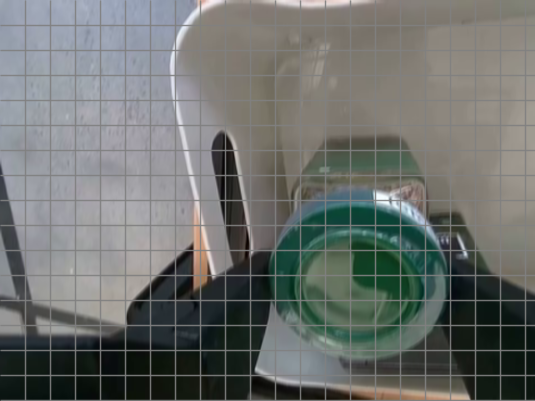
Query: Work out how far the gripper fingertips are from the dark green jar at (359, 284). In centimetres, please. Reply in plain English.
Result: That's about 2.0 cm.
